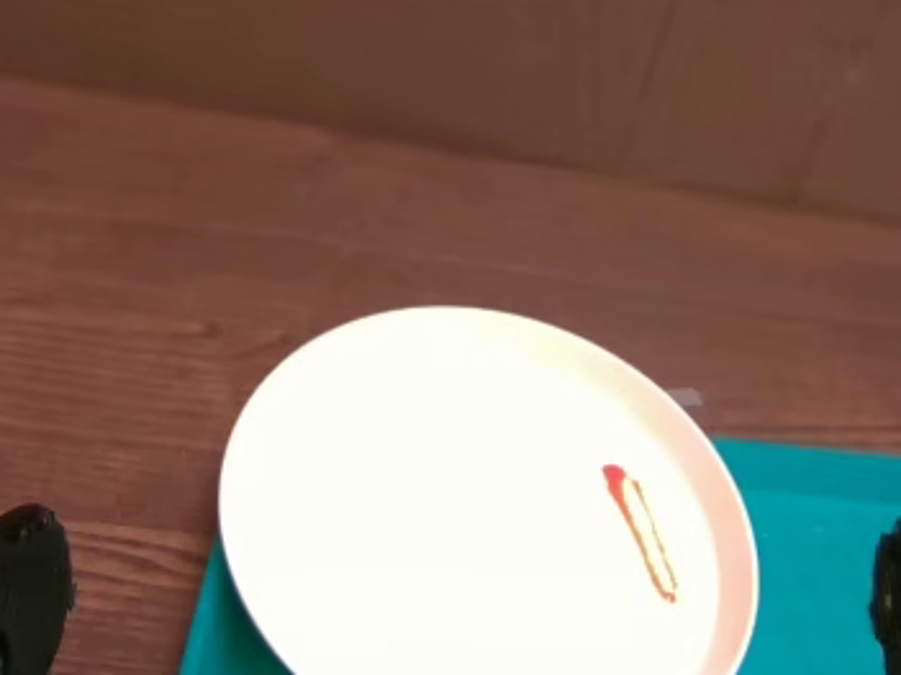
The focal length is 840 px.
Question: which way do i move the gripper sideways to get away from the tray at column 825, row 496?
Answer: Left

Question: which direction does the tray at column 825, row 496 need to be dragged to reach the white plate at column 455, row 583, right or left?
Answer: Left

Question: With a forward move of 70 mm, do the fingertips end up beyond where they'd be level with the white plate at column 455, row 583? Write 1 for yes and 0 for no.
Answer: 0

